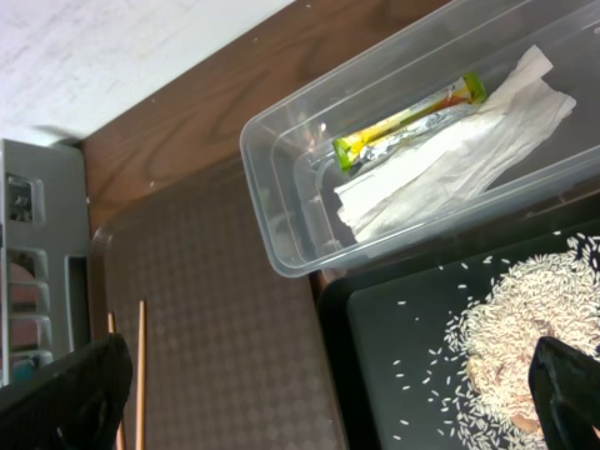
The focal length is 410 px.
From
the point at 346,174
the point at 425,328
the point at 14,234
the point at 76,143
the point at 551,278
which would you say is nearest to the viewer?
the point at 551,278

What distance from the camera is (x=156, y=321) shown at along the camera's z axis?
1.540 feet

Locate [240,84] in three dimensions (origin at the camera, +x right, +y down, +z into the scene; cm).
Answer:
(-6.8, -16.3, 47.3)

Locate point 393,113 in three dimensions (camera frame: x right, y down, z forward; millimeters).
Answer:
(84, -100, 358)

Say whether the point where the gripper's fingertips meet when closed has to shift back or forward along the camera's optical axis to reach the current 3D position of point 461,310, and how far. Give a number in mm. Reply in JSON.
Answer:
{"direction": "forward", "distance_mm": 225}

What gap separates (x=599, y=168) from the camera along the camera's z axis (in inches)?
10.68

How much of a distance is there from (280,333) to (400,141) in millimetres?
209

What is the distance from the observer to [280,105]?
32.4 cm

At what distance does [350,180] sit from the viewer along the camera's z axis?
36.1 cm

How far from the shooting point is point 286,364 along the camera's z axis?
382mm

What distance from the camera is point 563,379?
0.083 metres

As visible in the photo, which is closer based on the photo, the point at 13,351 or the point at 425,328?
the point at 425,328

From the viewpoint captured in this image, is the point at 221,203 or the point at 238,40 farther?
the point at 238,40

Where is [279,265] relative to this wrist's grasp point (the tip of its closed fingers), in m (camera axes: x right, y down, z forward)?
(-0.020, -0.006, 0.192)

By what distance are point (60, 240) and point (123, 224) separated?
0.078 metres

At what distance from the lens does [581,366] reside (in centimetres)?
7.8

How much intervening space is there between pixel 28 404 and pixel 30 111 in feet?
1.881

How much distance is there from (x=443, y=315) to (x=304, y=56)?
0.985 feet

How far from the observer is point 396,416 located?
0.331 m

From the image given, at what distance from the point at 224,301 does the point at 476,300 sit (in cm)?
24.8

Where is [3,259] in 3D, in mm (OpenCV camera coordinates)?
(-323, 37, 460)

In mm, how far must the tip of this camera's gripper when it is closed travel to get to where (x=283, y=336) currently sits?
304

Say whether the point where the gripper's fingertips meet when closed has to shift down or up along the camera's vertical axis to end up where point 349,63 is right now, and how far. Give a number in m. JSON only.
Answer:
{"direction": "up", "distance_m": 0.162}

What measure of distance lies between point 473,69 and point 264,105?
0.721 ft

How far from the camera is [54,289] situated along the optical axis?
495 mm

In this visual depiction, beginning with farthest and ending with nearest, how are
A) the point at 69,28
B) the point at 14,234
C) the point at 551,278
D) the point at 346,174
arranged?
the point at 14,234
the point at 69,28
the point at 346,174
the point at 551,278

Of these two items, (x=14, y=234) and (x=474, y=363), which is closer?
(x=474, y=363)
